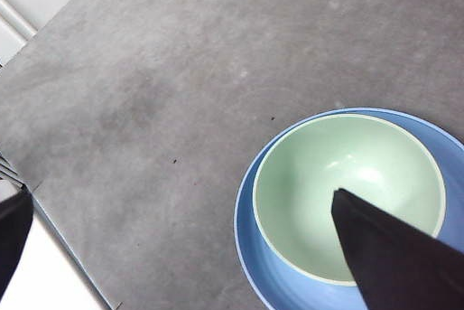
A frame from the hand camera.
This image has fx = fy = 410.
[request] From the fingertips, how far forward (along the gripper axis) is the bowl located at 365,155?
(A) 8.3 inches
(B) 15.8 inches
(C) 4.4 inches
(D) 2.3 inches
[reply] (A) 8.3 inches
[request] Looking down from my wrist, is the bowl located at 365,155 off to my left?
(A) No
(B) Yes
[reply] (A) No
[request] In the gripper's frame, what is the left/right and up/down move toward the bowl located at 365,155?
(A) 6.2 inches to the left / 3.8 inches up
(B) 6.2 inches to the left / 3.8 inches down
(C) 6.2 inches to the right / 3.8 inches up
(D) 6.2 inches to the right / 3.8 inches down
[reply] (D) 6.2 inches to the right / 3.8 inches down
